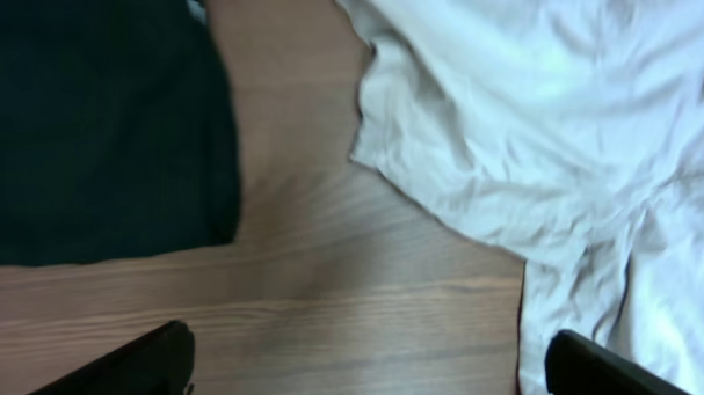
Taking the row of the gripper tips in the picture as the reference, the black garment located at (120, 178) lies above it.
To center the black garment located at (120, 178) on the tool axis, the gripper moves 223mm to the left and 49mm down.
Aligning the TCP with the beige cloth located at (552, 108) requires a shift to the right.
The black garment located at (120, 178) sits 329mm from the gripper's fingertips.
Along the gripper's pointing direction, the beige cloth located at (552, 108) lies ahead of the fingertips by 331mm.
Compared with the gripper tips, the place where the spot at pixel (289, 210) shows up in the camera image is higher.
